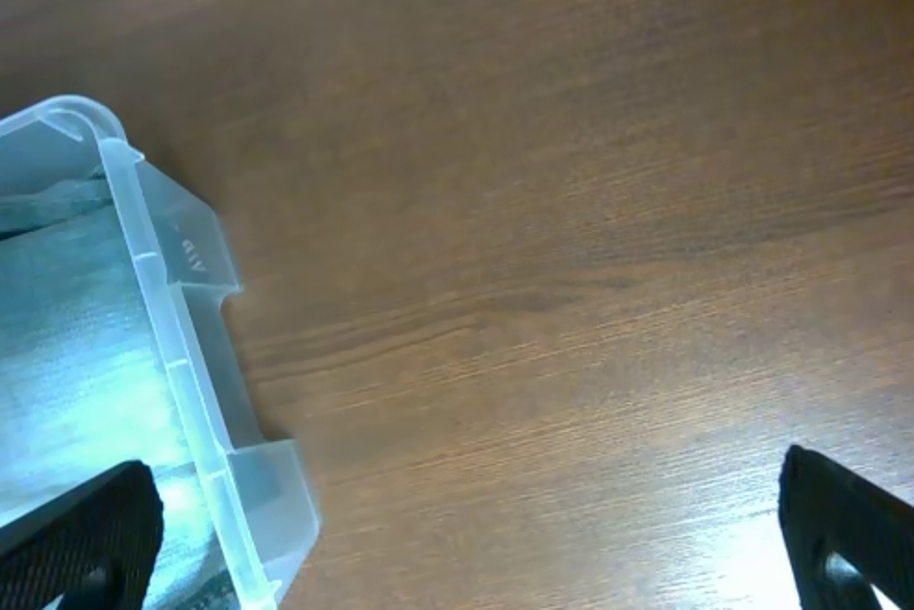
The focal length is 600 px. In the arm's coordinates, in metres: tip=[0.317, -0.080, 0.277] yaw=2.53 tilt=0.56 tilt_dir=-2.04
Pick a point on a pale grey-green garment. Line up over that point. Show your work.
Pale grey-green garment: pixel (13, 397)
Where the gripper would land: (483, 387)
Offset right in the image ≈ -0.300 m
Offset up in the image ≈ -0.010 m
Image right, in the arm's axes = (cos(yaw), sin(yaw)) = (cos(2.53), sin(2.53)) = (-0.819, 0.574)
Image up, in the arm's axes = (-sin(yaw), cos(yaw)) = (-0.574, -0.819)
Move = offset right · image right + offset up · image up = -0.300 · (-0.819, 0.574) + (-0.010) · (-0.574, -0.819) = (0.251, -0.164) m
Goal = tip + move = (0.317, -0.080) + (0.251, -0.164) = (0.568, -0.244) m
Length of the move = √(0.251² + (-0.164)²) = 0.300 m
Already lined up (within 0.02 m)? 0.300 ≥ 0.02, so no
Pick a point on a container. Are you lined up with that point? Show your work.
Container: pixel (60, 139)
Where the gripper would land: (483, 387)
Offset right in the image ≈ -0.212 m
Offset up in the image ≈ 0.126 m
Image right, in the arm's axes = (cos(yaw), sin(yaw)) = (cos(2.53), sin(2.53)) = (-0.819, 0.574)
Image up, in the arm's axes = (-sin(yaw), cos(yaw)) = (-0.574, -0.819)
Move = offset right · image right + offset up · image up = -0.212 · (-0.819, 0.574) + 0.126 · (-0.574, -0.819) = (0.101, -0.225) m
Goal = tip + move = (0.317, -0.080) + (0.101, -0.225) = (0.418, -0.305) m
Length of the move = √(0.101² + (-0.225)²) = 0.247 m
Lined up (within 0.02 m)? 0.247 ≥ 0.02, so no
